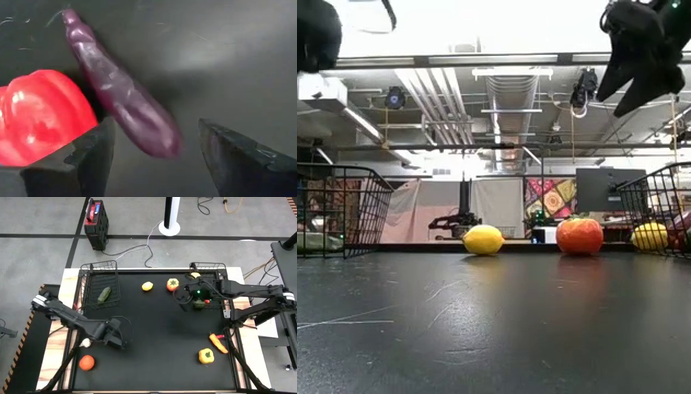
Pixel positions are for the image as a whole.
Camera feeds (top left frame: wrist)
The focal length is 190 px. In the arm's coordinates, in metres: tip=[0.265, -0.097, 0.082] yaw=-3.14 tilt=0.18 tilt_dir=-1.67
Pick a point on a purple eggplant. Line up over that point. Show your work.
Purple eggplant: pixel (121, 93)
Going straight down, the gripper lands at: (152, 107)
Offset right in the picture ~ -0.024 m
Offset up in the picture ~ 0.010 m
Picture right, in the arm's axes = (cos(yaw), sin(yaw)) = (cos(-3.14), sin(-3.14)) = (-1.000, -0.002)
Picture up, in the arm's axes = (-sin(yaw), cos(yaw)) = (0.002, -1.000)
Move = offset right * picture right + offset up * picture up = -0.024 * (-1.000, -0.002) + 0.010 * (0.002, -1.000) = (0.024, -0.010) m
New position = tip + move = (0.265, -0.097) + (0.024, -0.010) = (0.289, -0.107) m
Distance to move = sqrt(0.024**2 + (-0.010)**2) = 0.026 m
Lined up before moving (within 0.02 m)? 0.026 >= 0.02, so no
